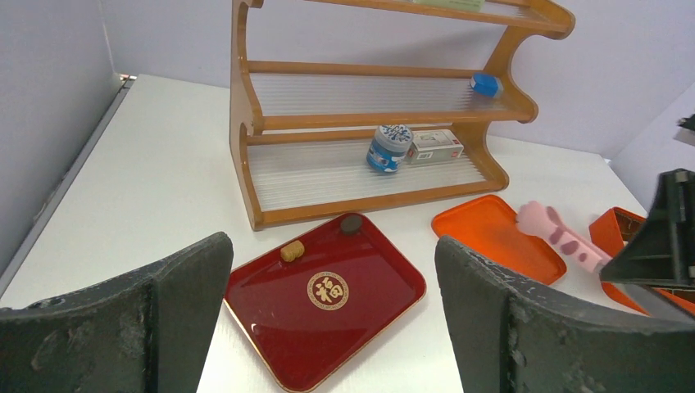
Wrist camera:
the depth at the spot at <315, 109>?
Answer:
47.9 cm
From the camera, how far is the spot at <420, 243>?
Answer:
56.5 cm
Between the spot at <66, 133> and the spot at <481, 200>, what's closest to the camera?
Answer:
the spot at <66, 133>
